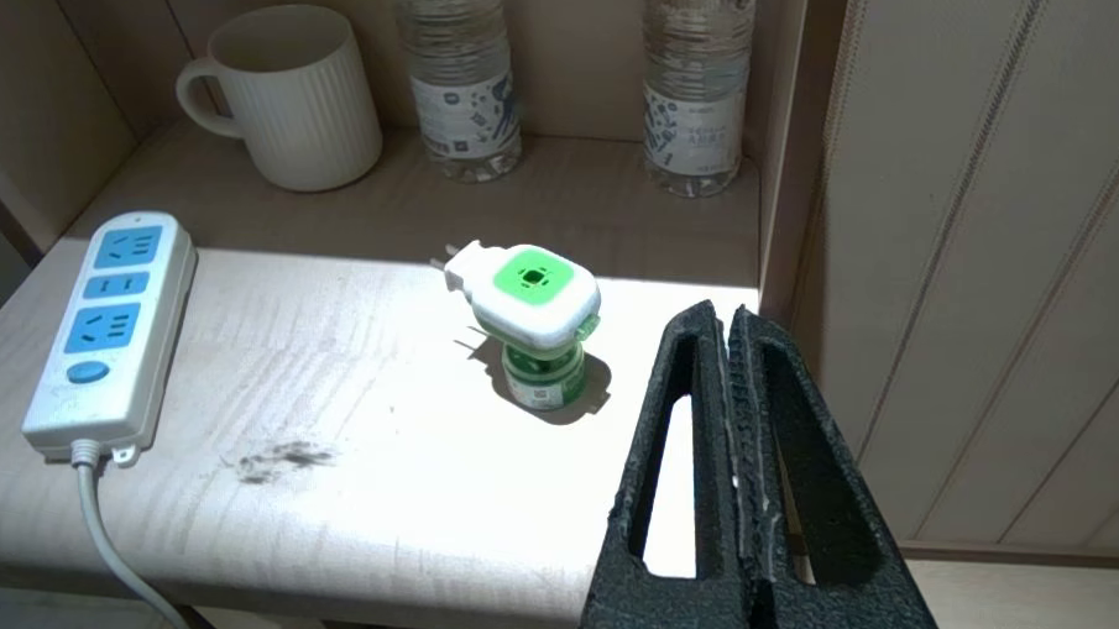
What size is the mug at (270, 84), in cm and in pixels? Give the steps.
Physical span ≈ 11.5 cm
Edge pixels: (251, 11), (299, 190)
Span in pixels = √((299 - 251)² + (190 - 11)²) = 185 px
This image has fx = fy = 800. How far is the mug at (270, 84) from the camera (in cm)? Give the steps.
Distance = focal length × physical span / span in pixels = 800 × 11.5 / 185 = 49.7 cm
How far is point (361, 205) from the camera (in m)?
0.525
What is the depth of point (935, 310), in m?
0.713
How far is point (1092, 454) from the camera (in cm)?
85.8
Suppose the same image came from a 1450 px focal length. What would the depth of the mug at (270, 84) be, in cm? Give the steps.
Distance = focal length × physical span / span in pixels = 1450 × 11.5 / 185 = 90.1 cm
